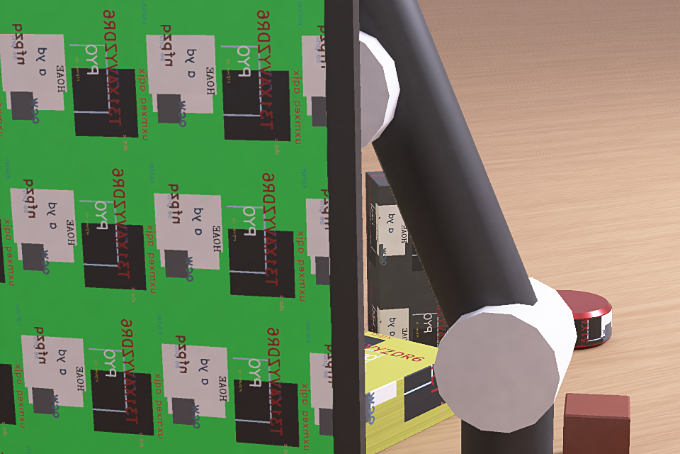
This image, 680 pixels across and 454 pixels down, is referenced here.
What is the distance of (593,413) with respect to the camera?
3.316ft

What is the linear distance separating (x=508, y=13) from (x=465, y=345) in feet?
13.183

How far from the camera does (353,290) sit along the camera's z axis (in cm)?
45.2

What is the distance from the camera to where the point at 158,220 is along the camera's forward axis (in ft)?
1.516

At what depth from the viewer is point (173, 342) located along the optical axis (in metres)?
0.471

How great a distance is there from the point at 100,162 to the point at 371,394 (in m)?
0.615

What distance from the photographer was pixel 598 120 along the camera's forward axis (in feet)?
8.314

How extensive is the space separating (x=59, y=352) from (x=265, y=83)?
0.392 ft

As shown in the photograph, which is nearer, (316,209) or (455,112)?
(316,209)

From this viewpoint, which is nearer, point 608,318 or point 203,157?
point 203,157

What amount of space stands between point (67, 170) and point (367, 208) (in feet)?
2.741

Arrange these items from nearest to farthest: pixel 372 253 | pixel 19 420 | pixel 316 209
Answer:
pixel 316 209 → pixel 19 420 → pixel 372 253

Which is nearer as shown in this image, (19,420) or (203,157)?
(203,157)

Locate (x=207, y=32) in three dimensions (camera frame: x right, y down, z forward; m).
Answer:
(-0.041, -0.060, 0.443)

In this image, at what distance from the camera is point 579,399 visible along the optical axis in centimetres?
104.0

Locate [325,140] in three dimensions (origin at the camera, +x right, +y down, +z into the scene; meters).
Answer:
(-0.004, -0.027, 0.442)

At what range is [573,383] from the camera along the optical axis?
1209 millimetres

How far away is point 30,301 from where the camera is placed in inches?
18.92

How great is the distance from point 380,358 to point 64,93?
69.1 centimetres

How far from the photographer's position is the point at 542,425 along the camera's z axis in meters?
0.788

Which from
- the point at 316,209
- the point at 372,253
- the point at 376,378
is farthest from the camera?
the point at 372,253

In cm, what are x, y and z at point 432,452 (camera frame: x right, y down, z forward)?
(6.9, 16.9, 106.8)

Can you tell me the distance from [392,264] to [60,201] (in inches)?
31.42
